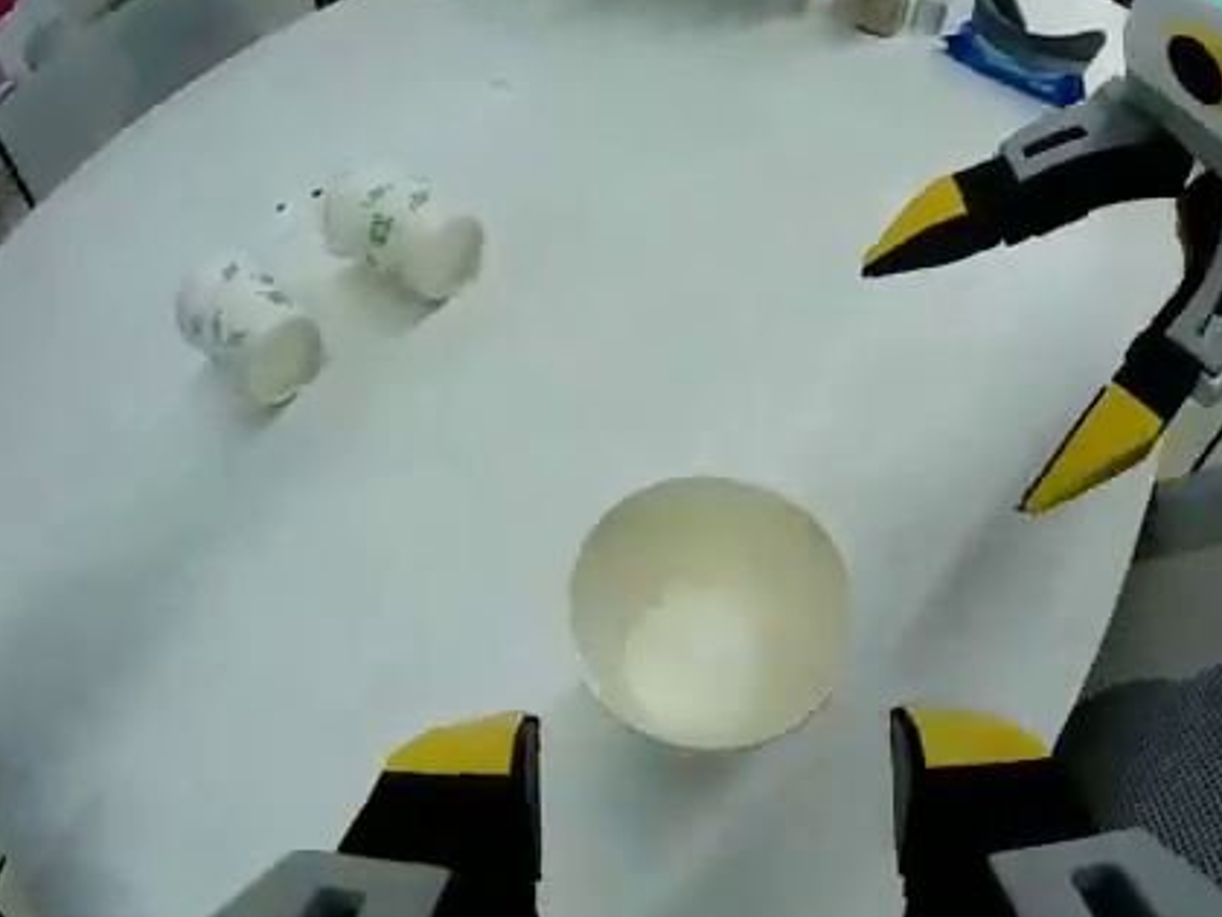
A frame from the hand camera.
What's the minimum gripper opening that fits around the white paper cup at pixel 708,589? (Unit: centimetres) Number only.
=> 7
